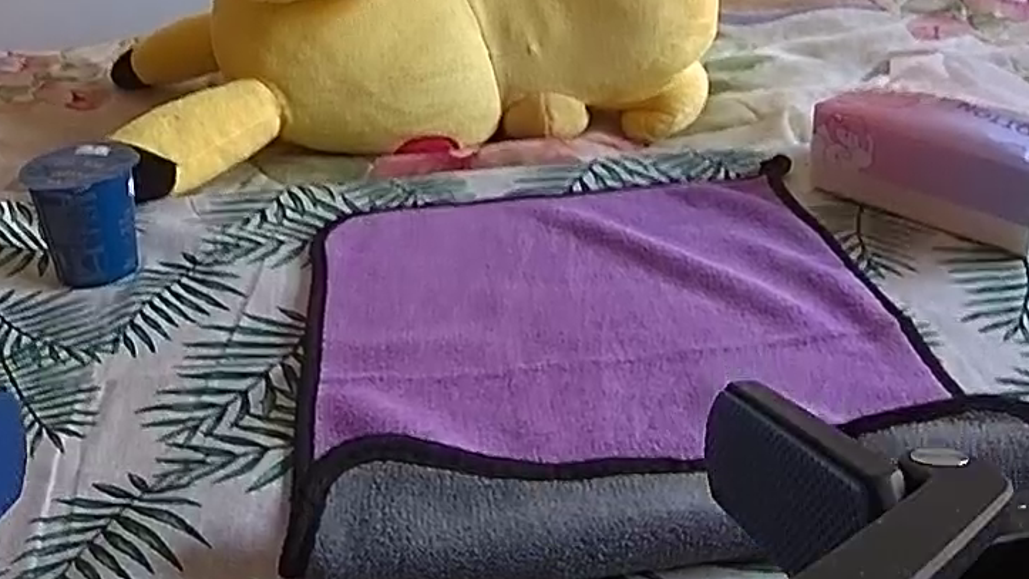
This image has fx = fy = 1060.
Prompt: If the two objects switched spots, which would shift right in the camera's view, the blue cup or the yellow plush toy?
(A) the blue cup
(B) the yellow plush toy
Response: A

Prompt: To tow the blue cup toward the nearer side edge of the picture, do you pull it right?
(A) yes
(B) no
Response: B

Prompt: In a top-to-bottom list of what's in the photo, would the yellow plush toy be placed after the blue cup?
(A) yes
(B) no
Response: B

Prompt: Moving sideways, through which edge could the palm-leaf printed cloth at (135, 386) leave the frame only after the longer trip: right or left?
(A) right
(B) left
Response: A

